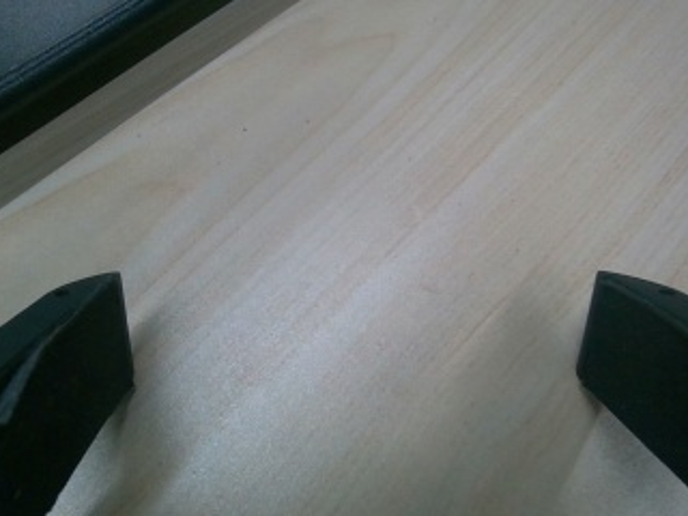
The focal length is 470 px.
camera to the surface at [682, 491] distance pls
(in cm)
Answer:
9.3
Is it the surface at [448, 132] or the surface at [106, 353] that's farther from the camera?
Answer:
surface at [448, 132]
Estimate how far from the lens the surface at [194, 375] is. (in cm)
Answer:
11.5
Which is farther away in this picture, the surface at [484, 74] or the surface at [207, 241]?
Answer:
surface at [484, 74]
